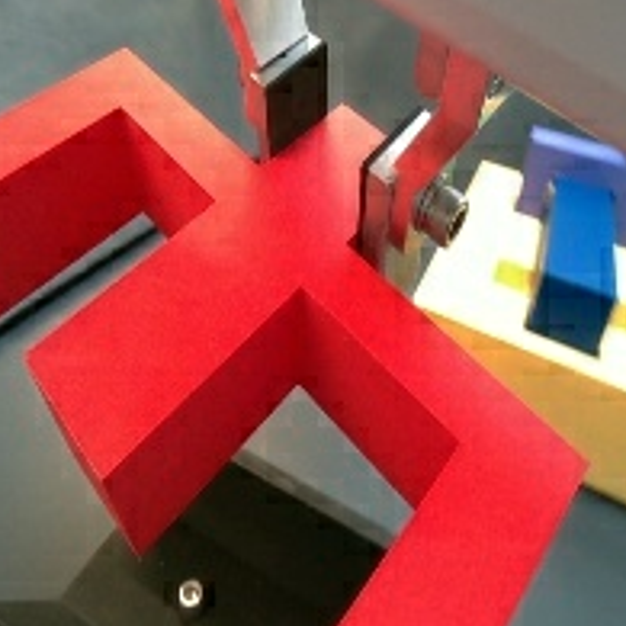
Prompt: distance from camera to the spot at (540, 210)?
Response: 0.384 metres

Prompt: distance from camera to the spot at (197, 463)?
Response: 0.112 metres

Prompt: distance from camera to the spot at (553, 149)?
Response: 0.366 metres

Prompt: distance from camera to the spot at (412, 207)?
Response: 0.115 metres

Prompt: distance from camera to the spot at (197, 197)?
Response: 0.135 metres

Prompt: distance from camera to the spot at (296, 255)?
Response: 0.120 metres

